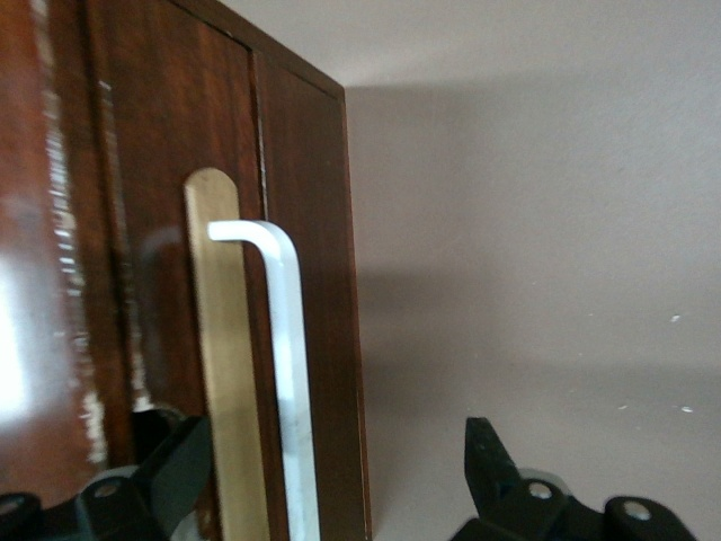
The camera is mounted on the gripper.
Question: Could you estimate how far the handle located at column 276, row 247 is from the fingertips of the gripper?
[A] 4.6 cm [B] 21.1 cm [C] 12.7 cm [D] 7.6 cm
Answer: D

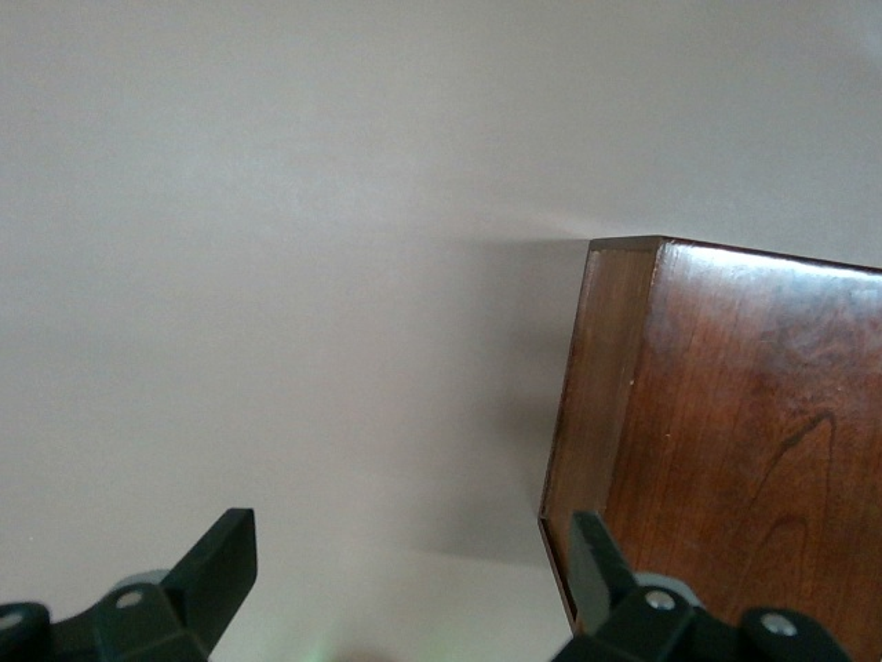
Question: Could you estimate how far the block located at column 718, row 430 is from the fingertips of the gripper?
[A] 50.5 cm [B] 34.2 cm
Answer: B

